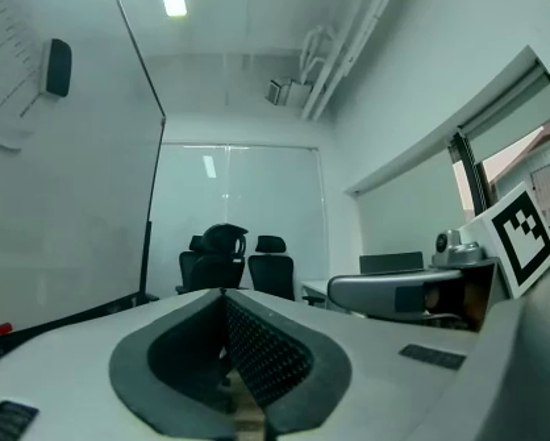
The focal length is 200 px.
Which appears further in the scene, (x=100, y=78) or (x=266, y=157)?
(x=266, y=157)

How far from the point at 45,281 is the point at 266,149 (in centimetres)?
250.8

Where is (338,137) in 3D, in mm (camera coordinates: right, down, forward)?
(926, -1118, 2659)

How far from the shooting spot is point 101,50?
0.889ft

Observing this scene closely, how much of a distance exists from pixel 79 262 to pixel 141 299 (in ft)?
1.587

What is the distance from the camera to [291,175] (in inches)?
98.05

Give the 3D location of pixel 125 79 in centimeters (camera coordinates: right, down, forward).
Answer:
(-46.6, -46.1, 42.3)

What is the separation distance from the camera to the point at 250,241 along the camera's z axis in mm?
2258

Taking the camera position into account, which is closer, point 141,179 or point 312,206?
point 141,179

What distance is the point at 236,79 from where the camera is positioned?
8.131 feet

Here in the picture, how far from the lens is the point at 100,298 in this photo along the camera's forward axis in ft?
1.375

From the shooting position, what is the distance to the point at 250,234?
7.442 ft

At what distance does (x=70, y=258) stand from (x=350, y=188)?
2652mm

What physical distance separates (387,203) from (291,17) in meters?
2.428

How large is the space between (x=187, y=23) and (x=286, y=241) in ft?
9.894

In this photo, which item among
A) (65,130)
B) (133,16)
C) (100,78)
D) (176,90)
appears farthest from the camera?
(176,90)

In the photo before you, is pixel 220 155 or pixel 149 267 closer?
pixel 149 267

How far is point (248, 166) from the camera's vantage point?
2.380m

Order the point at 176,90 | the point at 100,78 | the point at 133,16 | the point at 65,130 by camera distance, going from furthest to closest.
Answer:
1. the point at 176,90
2. the point at 133,16
3. the point at 100,78
4. the point at 65,130

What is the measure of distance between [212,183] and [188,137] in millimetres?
730

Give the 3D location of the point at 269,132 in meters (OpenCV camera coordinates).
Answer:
(-0.043, -1.173, 2.513)

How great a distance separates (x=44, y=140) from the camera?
0.184 meters

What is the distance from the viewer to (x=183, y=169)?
2.182 m
